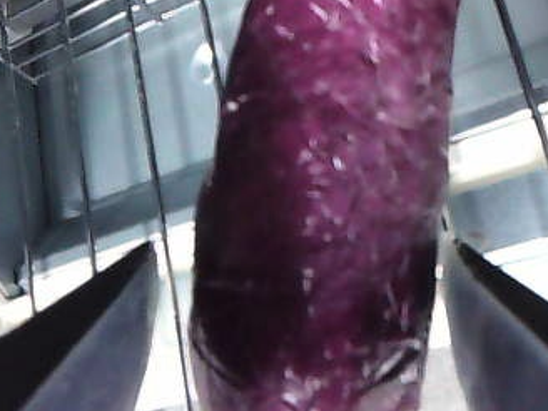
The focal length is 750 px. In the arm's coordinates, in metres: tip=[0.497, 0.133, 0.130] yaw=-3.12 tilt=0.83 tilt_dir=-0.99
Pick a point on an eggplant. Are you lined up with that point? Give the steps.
Eggplant: at (336, 136)
Where the gripper would land if lowered straight down: (306, 260)
Gap right in the picture ~ 0.020 m
Gap up in the picture ~ 0.014 m
Picture right, in the arm's axes = (cos(yaw), sin(yaw)) = (cos(-3.12), sin(-3.12)) = (-1.000, -0.022)
Picture up, in the arm's axes = (-sin(yaw), cos(yaw)) = (0.022, -1.000)
Move = gap right * picture right + gap up * picture up = 0.020 * (-1.000, -0.022) + 0.014 * (0.022, -1.000) = (-0.020, -0.014) m
New position = tip + move = (0.497, 0.133) + (-0.020, -0.014) = (0.477, 0.119) m
Length of the move = sqrt((-0.020)**2 + (-0.014)**2) = 0.024 m
Lined up (within 0.02 m)? 0.024 >= 0.02, so no
